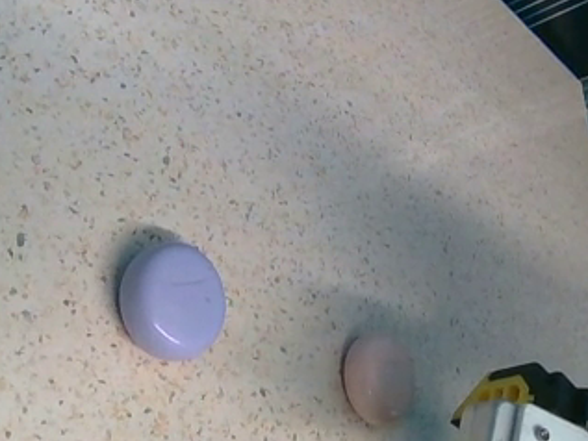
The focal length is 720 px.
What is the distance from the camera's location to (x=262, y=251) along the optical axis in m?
0.37

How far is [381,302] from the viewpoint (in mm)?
439

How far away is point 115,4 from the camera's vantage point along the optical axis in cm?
33.7

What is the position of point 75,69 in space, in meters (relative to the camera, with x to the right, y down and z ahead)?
(-0.094, -0.065, 0.311)

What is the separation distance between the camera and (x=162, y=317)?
0.29 metres

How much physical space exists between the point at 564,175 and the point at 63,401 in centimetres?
62.7

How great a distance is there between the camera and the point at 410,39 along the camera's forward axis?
1.853 ft

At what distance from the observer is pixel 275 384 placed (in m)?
0.35

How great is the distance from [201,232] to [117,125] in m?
0.06

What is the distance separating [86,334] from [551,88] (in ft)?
2.21

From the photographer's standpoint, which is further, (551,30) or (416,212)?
(551,30)

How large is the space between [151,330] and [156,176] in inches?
3.02

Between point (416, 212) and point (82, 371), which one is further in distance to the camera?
point (416, 212)

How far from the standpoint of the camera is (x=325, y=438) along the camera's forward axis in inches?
14.63

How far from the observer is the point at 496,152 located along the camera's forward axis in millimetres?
636

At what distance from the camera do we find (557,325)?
0.64 metres

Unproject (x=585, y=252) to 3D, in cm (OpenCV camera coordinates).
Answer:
(30.4, 3.4, 74.7)

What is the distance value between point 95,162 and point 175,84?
6.8cm

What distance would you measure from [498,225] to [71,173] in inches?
15.75

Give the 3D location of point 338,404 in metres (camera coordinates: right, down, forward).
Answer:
(0.024, 0.097, 0.387)

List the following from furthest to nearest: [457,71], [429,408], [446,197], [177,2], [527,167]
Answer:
[527,167], [457,71], [446,197], [429,408], [177,2]

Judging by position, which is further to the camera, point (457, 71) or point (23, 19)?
point (457, 71)

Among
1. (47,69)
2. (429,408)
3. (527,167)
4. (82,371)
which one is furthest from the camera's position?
(527,167)
